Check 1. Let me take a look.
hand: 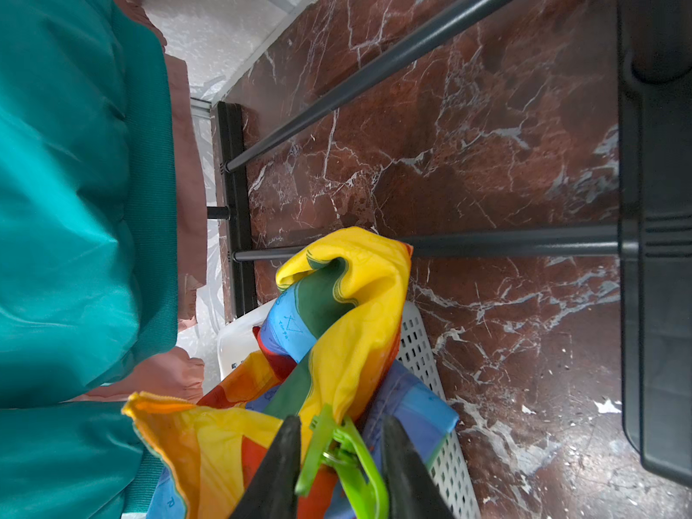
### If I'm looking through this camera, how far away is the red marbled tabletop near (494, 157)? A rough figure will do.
approx. 0.23 m

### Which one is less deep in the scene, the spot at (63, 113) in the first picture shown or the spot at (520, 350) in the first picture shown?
the spot at (63, 113) in the first picture shown

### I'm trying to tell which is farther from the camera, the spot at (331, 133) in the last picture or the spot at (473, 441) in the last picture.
the spot at (331, 133) in the last picture

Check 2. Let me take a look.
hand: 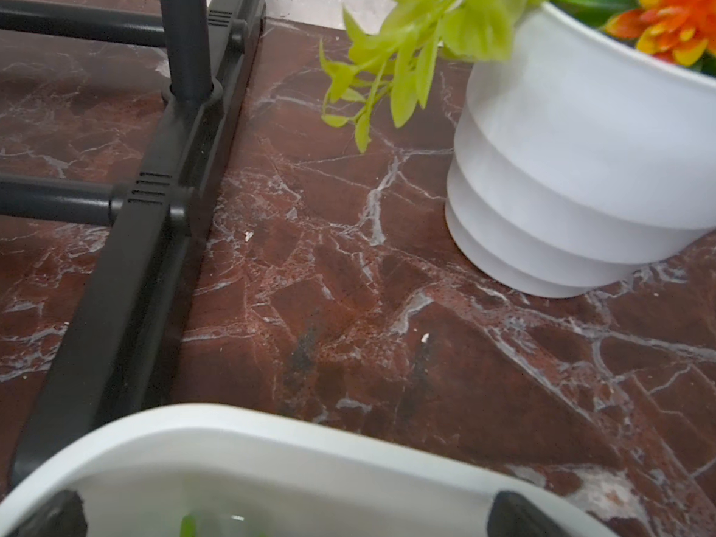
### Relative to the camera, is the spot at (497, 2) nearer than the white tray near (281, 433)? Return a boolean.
false

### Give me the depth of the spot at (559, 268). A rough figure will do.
approx. 0.21 m

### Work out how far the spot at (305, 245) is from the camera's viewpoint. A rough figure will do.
approx. 0.22 m

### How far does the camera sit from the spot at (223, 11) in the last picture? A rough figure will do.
approx. 0.27 m

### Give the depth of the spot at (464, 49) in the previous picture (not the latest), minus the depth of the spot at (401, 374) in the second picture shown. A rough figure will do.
0.05 m

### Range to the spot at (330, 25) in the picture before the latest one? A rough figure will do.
approx. 0.35 m

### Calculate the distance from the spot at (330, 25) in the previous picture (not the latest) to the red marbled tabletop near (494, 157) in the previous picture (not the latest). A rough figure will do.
approx. 0.26 m

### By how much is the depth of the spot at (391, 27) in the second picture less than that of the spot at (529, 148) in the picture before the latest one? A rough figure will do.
0.08 m

